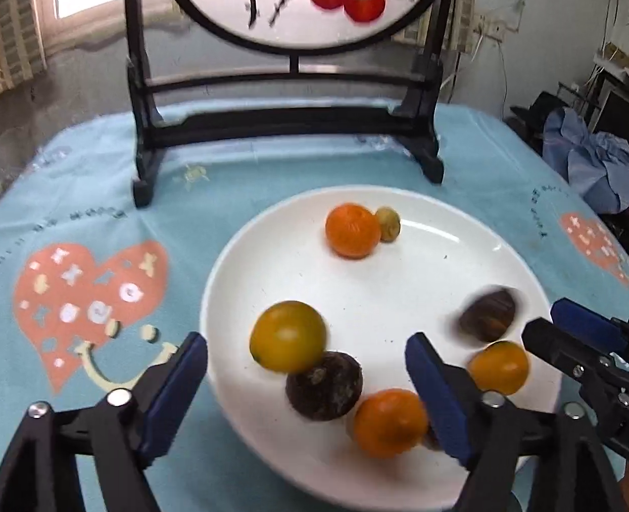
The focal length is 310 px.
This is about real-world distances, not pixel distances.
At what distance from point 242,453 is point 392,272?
17.5 cm

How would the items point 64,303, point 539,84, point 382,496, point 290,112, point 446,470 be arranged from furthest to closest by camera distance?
point 539,84 → point 290,112 → point 64,303 → point 446,470 → point 382,496

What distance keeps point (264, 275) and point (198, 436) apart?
12.2cm

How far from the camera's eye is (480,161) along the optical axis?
1.309ft

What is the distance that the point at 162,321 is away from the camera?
0.650 ft

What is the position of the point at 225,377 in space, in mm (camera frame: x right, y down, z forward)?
(-48, 65, 153)

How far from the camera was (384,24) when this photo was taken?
0.832 feet

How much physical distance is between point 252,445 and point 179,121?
0.325 metres

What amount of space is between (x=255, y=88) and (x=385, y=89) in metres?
0.437

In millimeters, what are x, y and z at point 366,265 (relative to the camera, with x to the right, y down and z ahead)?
(42, 8, 251)

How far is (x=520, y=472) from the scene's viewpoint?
13.9cm

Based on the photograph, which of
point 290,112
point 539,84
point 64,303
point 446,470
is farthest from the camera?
point 539,84

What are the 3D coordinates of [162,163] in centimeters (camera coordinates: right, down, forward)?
(-18.4, -11.2, 33.5)

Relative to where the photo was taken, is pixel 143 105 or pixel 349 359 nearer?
pixel 349 359

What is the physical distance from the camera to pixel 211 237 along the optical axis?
0.838ft

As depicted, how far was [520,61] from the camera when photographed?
86.6cm

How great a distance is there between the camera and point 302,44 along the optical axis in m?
0.274

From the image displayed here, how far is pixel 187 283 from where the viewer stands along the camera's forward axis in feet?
0.726

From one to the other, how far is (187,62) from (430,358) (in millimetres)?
974

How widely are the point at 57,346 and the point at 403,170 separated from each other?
40.3 cm

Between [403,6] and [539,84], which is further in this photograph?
[539,84]

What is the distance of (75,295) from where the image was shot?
19.3 centimetres
